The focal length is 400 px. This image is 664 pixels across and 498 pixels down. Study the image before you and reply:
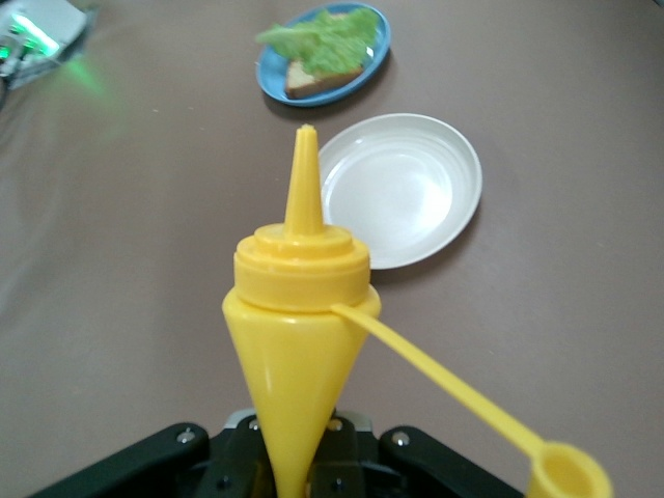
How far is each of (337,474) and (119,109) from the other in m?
0.79

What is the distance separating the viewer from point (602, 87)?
0.43 meters

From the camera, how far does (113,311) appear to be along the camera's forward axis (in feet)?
1.67

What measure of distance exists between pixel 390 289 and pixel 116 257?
15.21 inches

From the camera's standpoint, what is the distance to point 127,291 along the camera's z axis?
0.52m

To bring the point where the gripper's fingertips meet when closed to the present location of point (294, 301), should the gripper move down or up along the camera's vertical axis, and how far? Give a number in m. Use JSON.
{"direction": "up", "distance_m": 0.047}

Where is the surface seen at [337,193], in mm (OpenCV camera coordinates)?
(3, -67, 473)

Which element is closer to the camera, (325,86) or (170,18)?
(325,86)

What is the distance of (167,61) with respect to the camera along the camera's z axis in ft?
2.40

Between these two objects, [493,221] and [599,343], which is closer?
[599,343]

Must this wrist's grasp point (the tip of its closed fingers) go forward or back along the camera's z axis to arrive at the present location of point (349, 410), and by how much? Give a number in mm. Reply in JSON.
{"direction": "forward", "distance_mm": 205}

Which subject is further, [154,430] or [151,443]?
[154,430]

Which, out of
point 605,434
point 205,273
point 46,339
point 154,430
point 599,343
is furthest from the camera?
point 46,339

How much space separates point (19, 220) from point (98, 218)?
6.86 inches

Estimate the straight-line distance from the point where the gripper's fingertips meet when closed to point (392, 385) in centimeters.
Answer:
22.2

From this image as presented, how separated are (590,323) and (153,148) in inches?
24.62

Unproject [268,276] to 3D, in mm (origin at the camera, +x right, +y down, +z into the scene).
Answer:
(-17, 7, 104)

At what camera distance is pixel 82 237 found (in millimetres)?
591

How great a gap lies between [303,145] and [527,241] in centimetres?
33.7

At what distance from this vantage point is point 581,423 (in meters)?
0.31

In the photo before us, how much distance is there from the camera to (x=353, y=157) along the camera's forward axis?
19.05 inches

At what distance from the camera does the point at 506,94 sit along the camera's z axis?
470mm

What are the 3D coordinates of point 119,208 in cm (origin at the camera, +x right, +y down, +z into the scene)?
(-32.0, -6.3, 59.3)

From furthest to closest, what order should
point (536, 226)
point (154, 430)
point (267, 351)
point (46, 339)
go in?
1. point (46, 339)
2. point (154, 430)
3. point (536, 226)
4. point (267, 351)

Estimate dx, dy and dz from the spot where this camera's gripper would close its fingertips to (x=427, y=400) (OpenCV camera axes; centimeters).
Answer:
(9.3, 7.3, 18.8)

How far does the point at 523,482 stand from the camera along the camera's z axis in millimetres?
306

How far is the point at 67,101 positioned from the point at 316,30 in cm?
54.8
